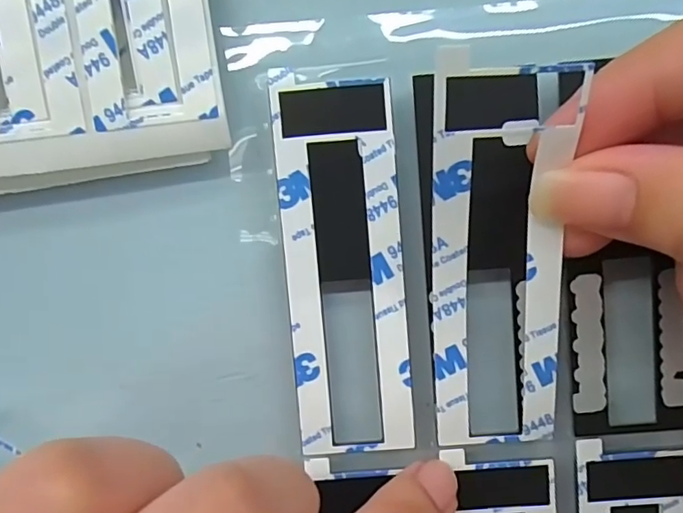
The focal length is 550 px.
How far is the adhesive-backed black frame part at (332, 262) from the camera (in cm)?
12.8
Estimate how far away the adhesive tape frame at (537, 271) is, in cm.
11.9
